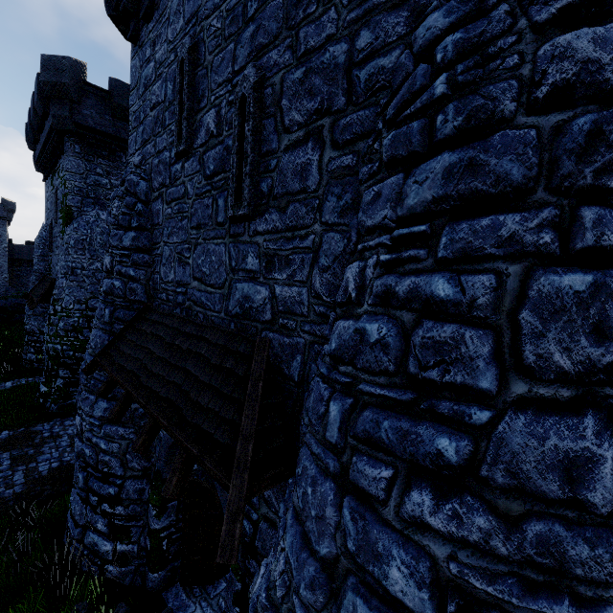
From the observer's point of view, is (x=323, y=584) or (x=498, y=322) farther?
(x=323, y=584)

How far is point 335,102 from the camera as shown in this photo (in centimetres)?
332

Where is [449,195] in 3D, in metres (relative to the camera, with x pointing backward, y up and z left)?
(-2.12, 0.77, -0.99)

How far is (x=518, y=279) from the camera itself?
1824 mm

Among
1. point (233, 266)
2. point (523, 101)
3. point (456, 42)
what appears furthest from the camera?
point (233, 266)

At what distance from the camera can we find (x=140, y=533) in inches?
287

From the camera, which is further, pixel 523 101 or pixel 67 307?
pixel 67 307

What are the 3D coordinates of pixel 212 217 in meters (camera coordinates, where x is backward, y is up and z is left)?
(-5.22, 1.51, 1.61)

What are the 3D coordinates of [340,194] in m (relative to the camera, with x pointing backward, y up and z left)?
(-3.29, 1.20, -0.36)

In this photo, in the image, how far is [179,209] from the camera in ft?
20.1

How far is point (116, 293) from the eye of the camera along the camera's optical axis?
7.41m

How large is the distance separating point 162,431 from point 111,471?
1820 mm

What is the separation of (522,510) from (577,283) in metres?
1.26

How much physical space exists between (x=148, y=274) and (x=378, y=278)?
6.38 meters

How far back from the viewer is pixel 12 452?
464 inches

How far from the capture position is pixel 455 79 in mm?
2145

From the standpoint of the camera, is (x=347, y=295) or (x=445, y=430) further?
(x=347, y=295)

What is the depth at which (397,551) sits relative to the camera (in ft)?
6.41

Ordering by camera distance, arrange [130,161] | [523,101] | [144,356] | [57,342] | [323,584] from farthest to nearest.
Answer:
[57,342]
[130,161]
[144,356]
[323,584]
[523,101]

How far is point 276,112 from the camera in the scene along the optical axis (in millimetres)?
4016

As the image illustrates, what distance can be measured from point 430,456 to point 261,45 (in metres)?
5.27

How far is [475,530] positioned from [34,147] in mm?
30773

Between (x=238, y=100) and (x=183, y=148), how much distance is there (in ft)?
6.09
